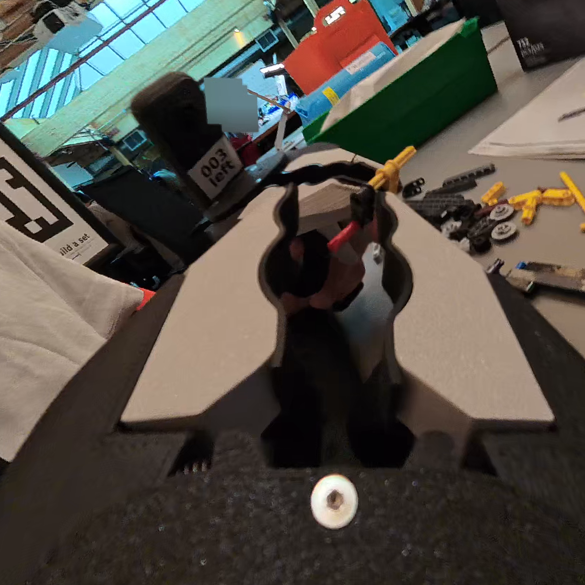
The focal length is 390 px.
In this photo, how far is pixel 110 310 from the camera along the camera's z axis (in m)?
0.40

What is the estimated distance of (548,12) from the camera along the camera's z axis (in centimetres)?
38.9

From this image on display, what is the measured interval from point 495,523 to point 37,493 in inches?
2.43

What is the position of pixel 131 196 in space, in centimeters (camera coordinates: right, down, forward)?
(-55.5, -36.3, 142.7)

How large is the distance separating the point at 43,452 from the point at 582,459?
81 millimetres

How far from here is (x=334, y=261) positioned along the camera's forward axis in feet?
0.83

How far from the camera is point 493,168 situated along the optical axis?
0.34 metres

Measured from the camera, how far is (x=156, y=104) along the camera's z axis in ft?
0.77

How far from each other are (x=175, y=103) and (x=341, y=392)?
0.677ft

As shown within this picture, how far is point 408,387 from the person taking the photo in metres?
0.07

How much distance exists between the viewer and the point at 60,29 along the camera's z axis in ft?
12.92

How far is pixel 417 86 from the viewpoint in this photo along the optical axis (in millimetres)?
477

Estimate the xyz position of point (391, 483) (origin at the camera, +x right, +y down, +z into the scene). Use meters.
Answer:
(0.014, 0.025, 0.055)

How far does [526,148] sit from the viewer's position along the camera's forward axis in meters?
0.33

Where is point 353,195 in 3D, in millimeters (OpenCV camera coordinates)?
(27, -43, 157)
